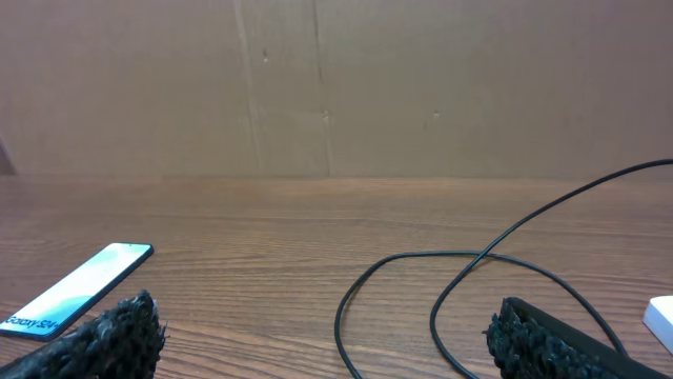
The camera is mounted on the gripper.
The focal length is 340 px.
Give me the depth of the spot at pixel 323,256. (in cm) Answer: Depth: 43.2 cm.
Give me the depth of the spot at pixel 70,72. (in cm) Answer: Depth: 69.8 cm.
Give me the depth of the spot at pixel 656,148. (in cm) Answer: Depth: 51.6 cm.
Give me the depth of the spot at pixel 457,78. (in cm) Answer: Depth: 54.1 cm.
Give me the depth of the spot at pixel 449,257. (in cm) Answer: Depth: 40.7 cm.
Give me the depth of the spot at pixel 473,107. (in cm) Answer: Depth: 55.4 cm.
